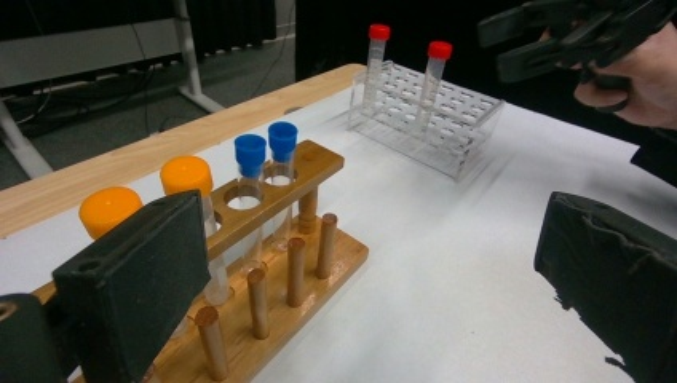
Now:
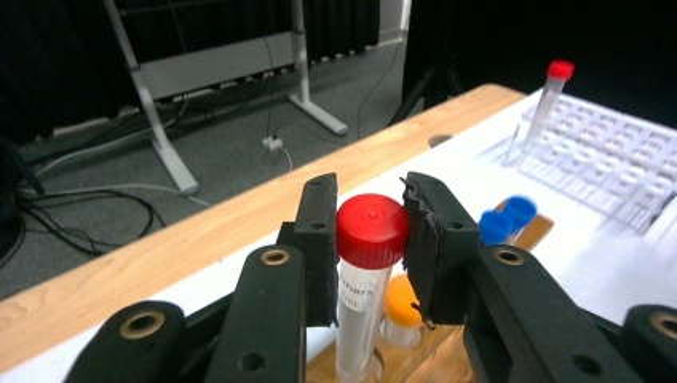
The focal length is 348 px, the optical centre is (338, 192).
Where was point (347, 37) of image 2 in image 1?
[242, 30]
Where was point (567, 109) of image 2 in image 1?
[397, 72]
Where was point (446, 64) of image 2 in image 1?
[335, 55]
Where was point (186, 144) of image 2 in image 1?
[51, 142]
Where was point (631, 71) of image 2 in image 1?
[483, 59]
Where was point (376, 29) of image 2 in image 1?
[272, 23]
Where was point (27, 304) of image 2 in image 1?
out of view
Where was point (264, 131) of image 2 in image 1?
[150, 126]
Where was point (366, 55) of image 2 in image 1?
[263, 48]
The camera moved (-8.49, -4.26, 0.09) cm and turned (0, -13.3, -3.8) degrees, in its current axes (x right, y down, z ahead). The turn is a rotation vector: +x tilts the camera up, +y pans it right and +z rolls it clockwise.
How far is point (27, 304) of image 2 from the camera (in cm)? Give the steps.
Same point in image 1: out of view, so can't triangulate
Estimated depth ≈ 30.7 cm
